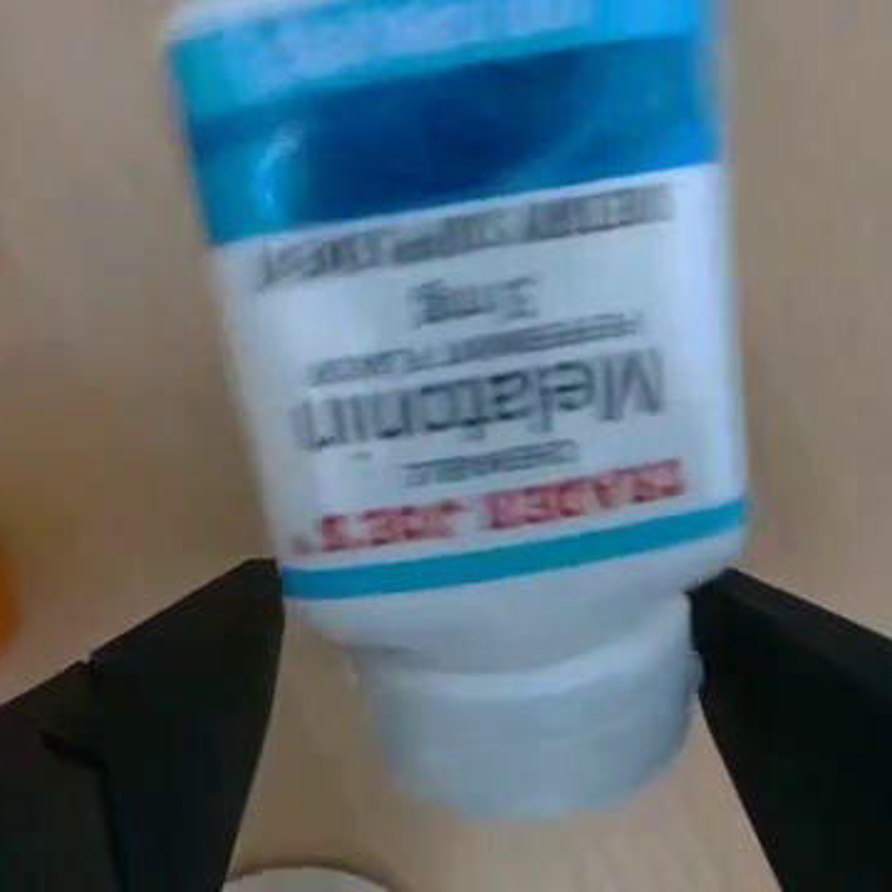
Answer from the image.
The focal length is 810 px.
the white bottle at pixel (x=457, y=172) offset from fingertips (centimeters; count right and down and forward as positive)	-0.7, -5.4, -2.3
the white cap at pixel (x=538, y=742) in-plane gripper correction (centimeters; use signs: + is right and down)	0.3, 0.4
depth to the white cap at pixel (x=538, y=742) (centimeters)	8.6
